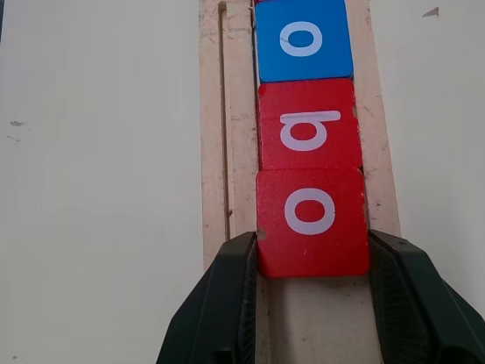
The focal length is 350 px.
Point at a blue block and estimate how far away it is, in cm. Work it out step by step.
Pixel: (302, 35)
Edges: (257, 42), (348, 36)
Apparent span = √((348 - 257)² + (42 - 36)²) = 91 px
Physical span ≈ 2.9 cm
Distance = focal length × physical span / apparent span = 350 × 2.9 / 91 = 11.2 cm
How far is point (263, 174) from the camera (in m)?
0.093
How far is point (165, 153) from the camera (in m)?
0.122
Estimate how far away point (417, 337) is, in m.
0.065
